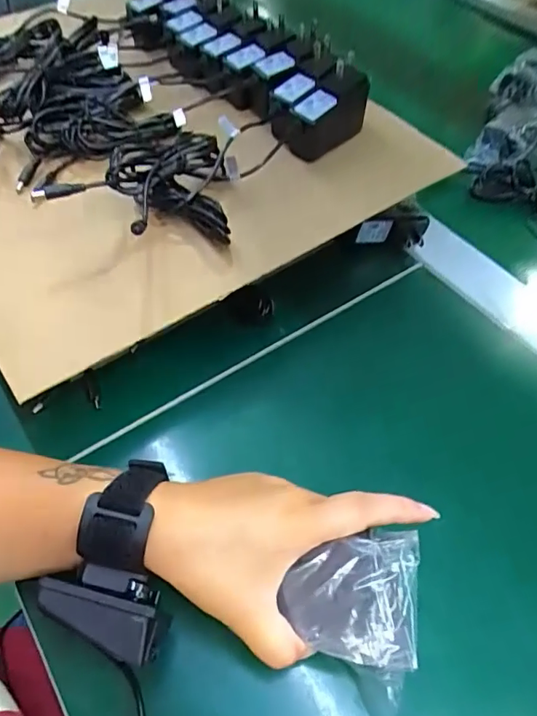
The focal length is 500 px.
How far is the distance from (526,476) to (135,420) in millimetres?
324

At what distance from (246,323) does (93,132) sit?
203 millimetres

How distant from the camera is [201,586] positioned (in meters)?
0.231

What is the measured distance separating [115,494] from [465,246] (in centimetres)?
37.5

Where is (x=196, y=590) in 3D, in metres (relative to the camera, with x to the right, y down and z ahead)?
(-0.035, 0.114, 0.232)

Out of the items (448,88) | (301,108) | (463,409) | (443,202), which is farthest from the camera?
(448,88)

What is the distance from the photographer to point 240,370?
391 millimetres

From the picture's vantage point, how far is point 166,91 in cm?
44.1

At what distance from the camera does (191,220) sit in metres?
0.371

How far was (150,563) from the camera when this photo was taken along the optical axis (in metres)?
0.234

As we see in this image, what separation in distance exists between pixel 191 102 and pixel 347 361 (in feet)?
0.826

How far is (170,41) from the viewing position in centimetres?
46.4

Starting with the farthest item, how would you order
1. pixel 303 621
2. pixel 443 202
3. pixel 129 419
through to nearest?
pixel 443 202 > pixel 129 419 > pixel 303 621

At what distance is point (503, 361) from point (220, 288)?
0.254m

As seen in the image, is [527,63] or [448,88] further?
[448,88]

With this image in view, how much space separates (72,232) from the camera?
375mm

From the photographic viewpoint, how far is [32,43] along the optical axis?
490mm

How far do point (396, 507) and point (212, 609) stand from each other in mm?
105

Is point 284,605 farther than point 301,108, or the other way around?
point 301,108

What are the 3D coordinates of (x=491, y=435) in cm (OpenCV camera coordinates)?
(19.4, 6.9, 44.3)

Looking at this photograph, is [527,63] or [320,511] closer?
[320,511]

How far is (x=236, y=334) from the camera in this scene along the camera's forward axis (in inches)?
15.60

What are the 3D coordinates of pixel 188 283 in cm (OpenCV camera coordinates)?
(-5.5, -5.0, 34.3)
